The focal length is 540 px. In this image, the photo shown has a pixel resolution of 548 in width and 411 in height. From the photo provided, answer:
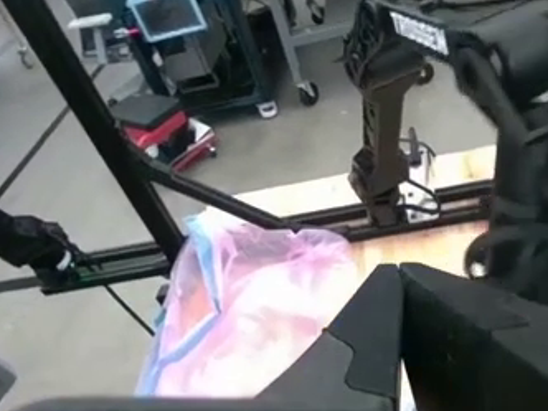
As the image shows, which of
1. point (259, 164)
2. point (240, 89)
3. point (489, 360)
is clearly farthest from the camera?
point (240, 89)

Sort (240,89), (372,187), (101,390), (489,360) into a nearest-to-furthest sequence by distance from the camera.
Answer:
1. (489,360)
2. (372,187)
3. (101,390)
4. (240,89)

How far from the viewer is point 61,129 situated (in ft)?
11.638

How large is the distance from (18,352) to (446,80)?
2.253m

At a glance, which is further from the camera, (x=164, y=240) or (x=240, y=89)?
(x=240, y=89)

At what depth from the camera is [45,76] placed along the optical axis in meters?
4.407

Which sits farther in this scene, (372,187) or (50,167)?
(50,167)

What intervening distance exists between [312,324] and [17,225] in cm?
51.4

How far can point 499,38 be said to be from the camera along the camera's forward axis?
1.023 ft

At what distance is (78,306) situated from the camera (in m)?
2.240

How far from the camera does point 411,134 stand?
3.179 ft

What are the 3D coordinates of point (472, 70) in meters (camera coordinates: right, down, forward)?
(0.128, -0.087, 0.328)

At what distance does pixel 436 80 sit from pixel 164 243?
7.171 ft

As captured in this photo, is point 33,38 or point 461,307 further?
point 33,38

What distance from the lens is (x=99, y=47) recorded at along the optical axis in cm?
294.8

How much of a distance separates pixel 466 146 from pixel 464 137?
0.225 ft

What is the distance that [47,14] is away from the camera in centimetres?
68.2

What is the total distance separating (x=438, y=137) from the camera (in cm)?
232.4

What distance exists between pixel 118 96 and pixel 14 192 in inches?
33.23

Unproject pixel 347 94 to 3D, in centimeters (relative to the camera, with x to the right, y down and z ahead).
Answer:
(39.2, -58.2, 277.3)

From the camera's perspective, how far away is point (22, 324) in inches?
89.57

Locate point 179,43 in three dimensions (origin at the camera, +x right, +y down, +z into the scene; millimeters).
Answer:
(-477, -834, 2813)

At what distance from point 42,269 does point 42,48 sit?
17.36 inches
